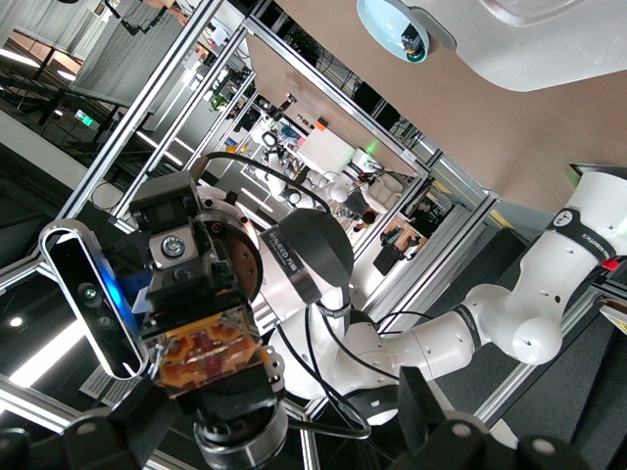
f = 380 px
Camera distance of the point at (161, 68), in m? around 1.171 m
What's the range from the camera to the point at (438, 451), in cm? around 9.6 cm
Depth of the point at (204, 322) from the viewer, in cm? around 15.5 cm
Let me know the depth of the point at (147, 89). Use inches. around 46.4 in
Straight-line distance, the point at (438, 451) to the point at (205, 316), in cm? around 10.1 cm
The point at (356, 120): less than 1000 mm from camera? no
